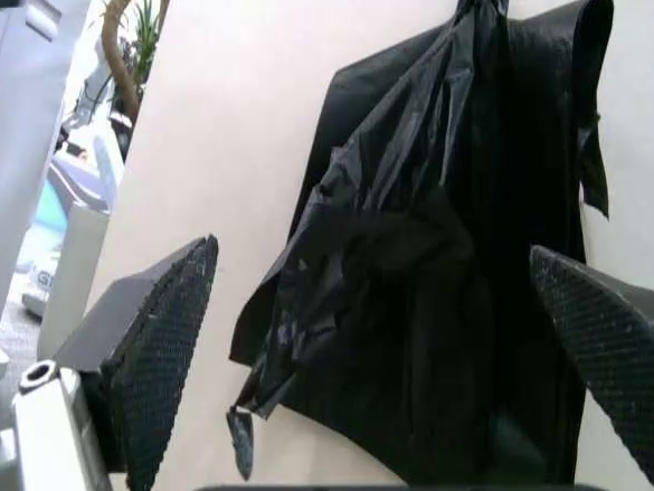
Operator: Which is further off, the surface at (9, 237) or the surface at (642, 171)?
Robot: The surface at (9, 237).
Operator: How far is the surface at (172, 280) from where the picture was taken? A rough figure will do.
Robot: Approx. 9 centimeters.
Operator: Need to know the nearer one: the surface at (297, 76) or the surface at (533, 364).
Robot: The surface at (533, 364).
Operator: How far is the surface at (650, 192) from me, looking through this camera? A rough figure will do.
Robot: Approx. 32 centimeters.
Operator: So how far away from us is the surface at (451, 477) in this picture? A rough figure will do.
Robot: Approx. 33 centimeters.
